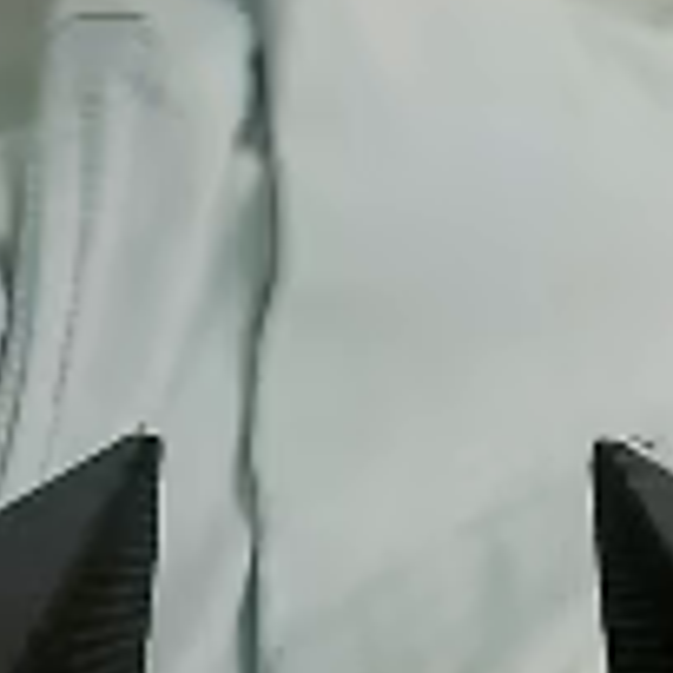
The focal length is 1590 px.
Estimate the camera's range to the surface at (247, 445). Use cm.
27.7 cm
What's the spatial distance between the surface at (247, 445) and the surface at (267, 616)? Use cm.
3.5 cm
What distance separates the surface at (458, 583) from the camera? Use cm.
32.7 cm
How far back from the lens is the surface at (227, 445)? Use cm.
27.4 cm
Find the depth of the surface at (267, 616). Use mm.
291 mm
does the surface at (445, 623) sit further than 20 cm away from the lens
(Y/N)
Y
